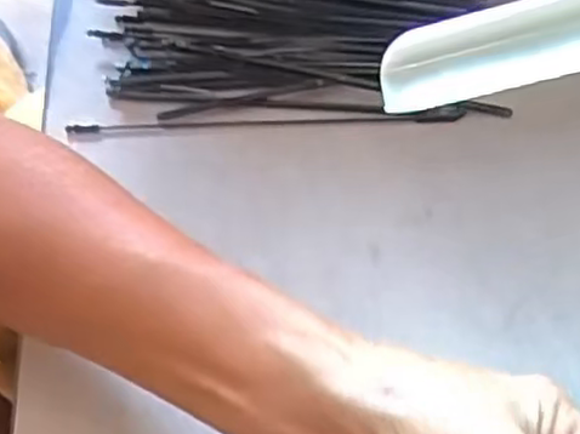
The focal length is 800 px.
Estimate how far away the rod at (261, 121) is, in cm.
41.6
